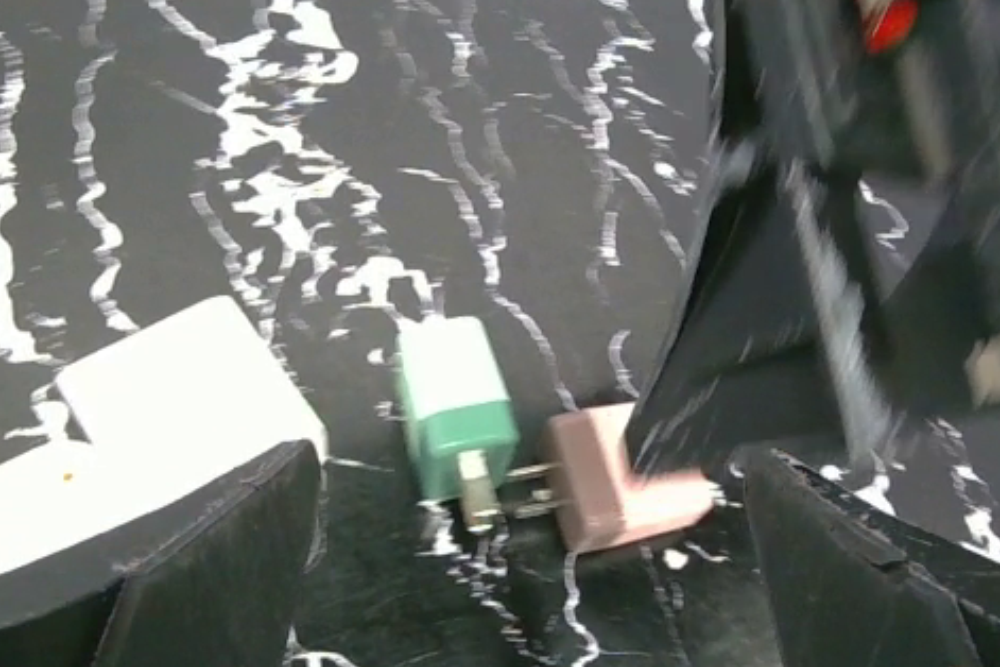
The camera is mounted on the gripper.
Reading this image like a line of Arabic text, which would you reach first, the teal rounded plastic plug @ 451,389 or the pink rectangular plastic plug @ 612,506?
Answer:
The pink rectangular plastic plug.
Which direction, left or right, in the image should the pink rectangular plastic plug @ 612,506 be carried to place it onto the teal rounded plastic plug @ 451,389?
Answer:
Left.
